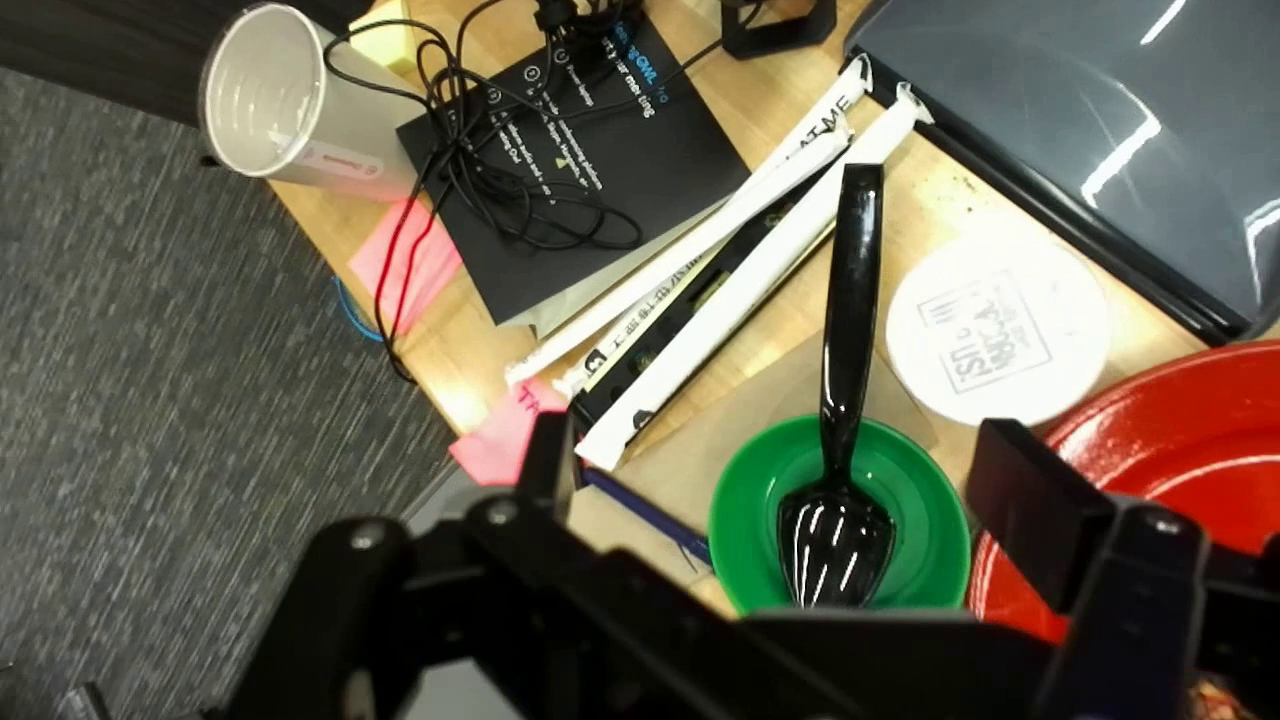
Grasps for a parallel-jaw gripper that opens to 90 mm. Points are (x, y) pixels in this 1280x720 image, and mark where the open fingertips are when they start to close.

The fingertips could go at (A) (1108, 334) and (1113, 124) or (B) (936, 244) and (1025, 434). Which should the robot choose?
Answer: B

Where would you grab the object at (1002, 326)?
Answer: [[970, 228], [989, 436]]

